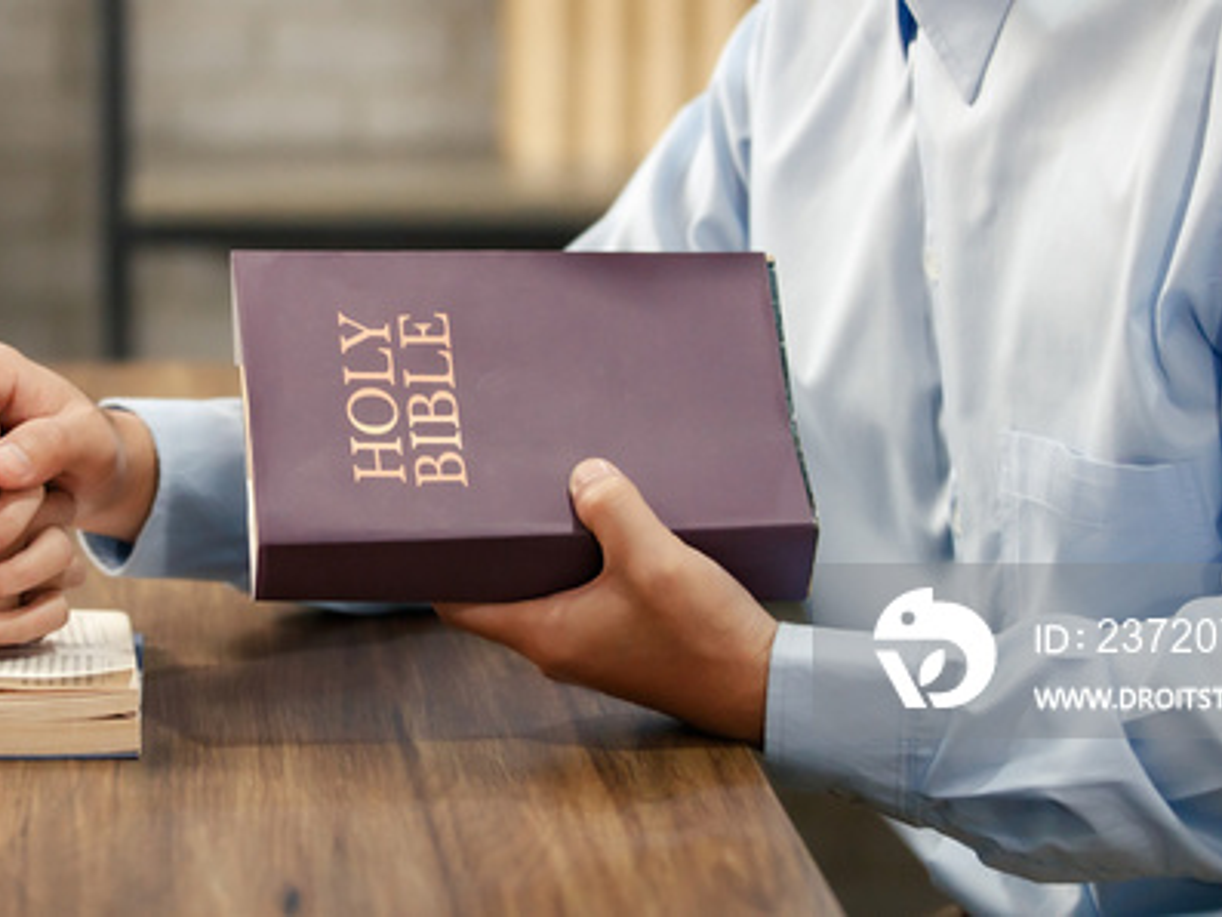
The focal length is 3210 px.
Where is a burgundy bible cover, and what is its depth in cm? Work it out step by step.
Position in the image: (509, 413)
Edge pixels: (244, 420), (792, 426)
Apparent span = √((792 − 244)² + (426 − 420)²) = 548 px
True span ≈ 21.2 cm
Depth = focal length × true span ÷ apparent span = 3210 × 21.2 ÷ 548 = 124.2 cm
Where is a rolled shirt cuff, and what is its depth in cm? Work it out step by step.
Position in the image: (838, 721)
Edge pixels: (780, 626), (912, 820)
Apparent span = √((912 − 780)² + (820 − 626)²) = 235 px
True span ≈ 9.3 cm
Depth = focal length × true span ÷ apparent span = 3210 × 9.3 ÷ 235 = 127.0 cm
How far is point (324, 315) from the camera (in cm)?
126.2
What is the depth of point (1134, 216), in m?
1.326
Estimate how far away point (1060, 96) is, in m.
1.383
